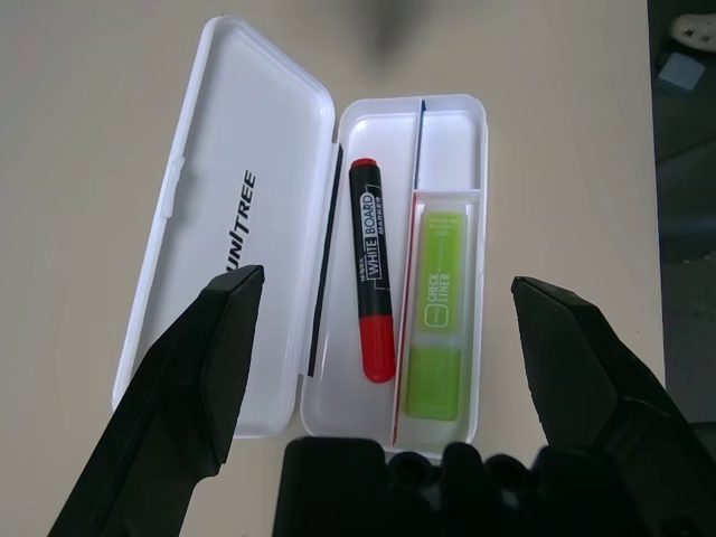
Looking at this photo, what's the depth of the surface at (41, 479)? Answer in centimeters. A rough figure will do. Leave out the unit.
26
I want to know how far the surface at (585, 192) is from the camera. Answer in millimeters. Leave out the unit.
233
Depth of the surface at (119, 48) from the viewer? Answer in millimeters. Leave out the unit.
360
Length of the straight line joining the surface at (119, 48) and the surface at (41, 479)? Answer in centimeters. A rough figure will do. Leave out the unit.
32
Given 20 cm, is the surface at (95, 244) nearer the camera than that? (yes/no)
No
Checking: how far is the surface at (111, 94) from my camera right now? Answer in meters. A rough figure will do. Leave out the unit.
0.35
